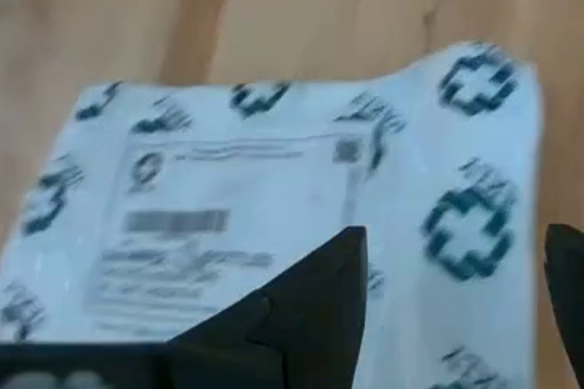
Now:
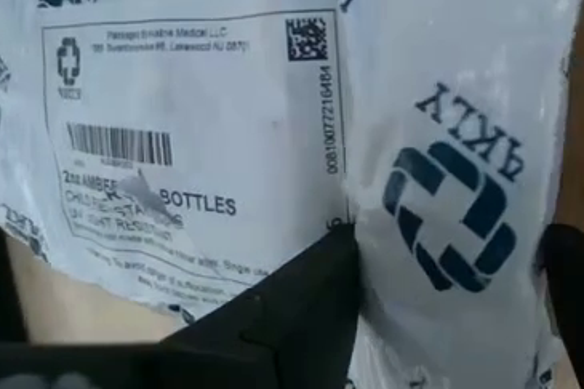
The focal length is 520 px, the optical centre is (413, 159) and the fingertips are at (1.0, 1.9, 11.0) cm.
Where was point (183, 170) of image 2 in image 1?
[232, 235]
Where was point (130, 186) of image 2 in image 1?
[176, 253]
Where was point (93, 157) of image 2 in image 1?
[147, 235]
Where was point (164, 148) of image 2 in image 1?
[220, 220]
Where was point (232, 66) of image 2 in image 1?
[292, 166]
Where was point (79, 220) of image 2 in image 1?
[104, 292]
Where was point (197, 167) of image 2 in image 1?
[246, 231]
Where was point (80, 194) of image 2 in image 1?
[118, 268]
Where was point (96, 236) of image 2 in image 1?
[118, 304]
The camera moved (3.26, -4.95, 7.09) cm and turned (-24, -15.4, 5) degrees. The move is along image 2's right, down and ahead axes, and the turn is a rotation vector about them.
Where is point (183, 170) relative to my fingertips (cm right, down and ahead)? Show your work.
Same point in image 1: (232, 235)
Lens distortion: small
Without the rotation = (232, 235) rotated by (24, 15.4, -5) degrees = (375, 23)
Parallax in x = 375 - 183 = 192 px
Pixels from centre = 375 - 413 = -38 px
Depth = (focal length · move right - pixels from centre · move ahead) / parallax = (520 · 3.26 - (-38) · 7.09) / 192 = (1695.2 - (-269.42)) / 192 = 1964.62 / 192 = 10.2 cm
Right of the camera = (x - centre x) · depth / focal length = (183 - 413) · 10.2 / 520 = -4.5 cm
Down from the camera = (y - centre y) · depth / focal length = (170 - 159) · 10.2 / 520 = 0.2 cm
From the fingertips = (right, down, depth) - fingertips = (-4.5, 0.2, 10.2) - (1.0, 1.9, 11.0) = (-5.5, -1.7, -0.8) cm
Between the fingers? no
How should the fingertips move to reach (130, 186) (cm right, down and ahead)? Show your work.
Same point in image 1: (176, 253)
Lens distortion: small
Without the rotation = (176, 253) rotated by (24, 15.4, -5) degrees = (329, 45)
Parallax in x = 329 - 130 = 199 px
Pixels from centre = 329 - 413 = -84 px
Depth = (focal length · move right - pixels from centre · move ahead) / parallax = (520 · 3.26 - (-84) · 7.09) / 199 = (1695.2 - (-595.56)) / 199 = 2290.76 / 199 = 11.5 cm
Right of the camera = (x - centre x) · depth / focal length = (130 - 413) · 11.5 / 520 = -6.3 cm
Down from the camera = (y - centre y) · depth / focal length = (186 - 159) · 11.5 / 520 = 0.6 cm
From the fingertips = (right, down, depth) - fingertips = (-6.3, 0.6, 11.5) - (1.0, 1.9, 11.0) = (-7.3, -1.3, 0.5) cm
Between the fingers? no
